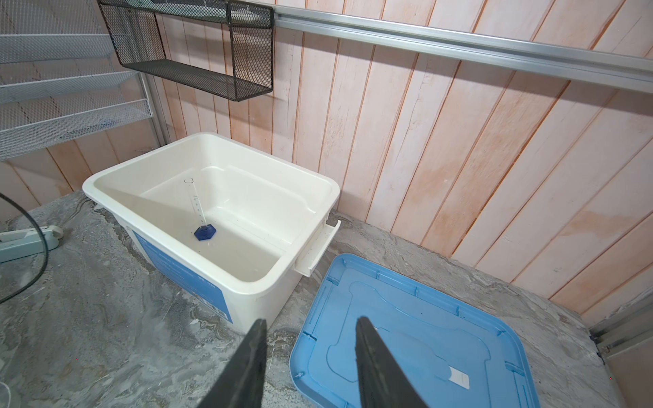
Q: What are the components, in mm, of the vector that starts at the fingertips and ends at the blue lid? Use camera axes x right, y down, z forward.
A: (237, 177, 271)
